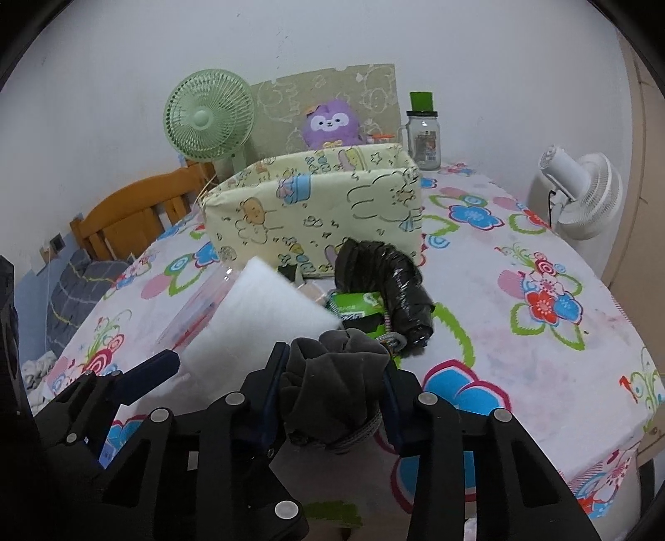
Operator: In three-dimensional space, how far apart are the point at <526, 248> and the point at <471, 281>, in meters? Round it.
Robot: 0.11
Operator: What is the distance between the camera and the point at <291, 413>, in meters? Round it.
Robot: 0.09
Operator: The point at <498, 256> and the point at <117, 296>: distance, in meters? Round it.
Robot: 0.51
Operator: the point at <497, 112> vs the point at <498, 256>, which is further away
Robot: point at <497, 112>
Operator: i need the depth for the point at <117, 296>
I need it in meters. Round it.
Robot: 0.30
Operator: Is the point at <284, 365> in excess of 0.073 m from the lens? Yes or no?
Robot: Yes
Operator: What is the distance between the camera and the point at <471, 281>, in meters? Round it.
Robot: 0.21
